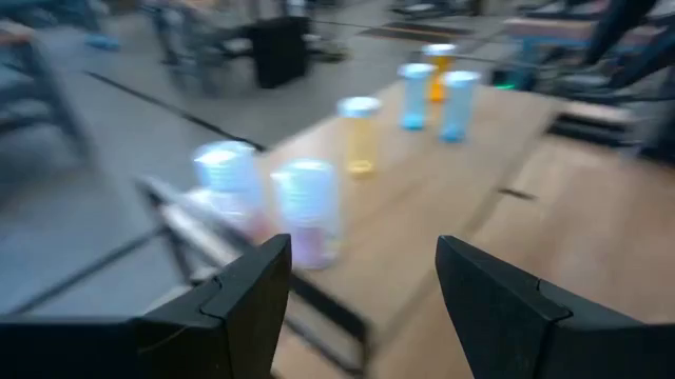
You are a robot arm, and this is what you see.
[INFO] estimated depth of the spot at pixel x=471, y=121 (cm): 35.8
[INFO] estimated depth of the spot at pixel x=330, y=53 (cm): 415.0
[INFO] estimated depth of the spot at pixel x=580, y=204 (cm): 46.4
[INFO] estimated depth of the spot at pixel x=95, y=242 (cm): 170.0
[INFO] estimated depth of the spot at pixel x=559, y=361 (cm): 5.8
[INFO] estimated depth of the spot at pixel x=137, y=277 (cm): 150.6
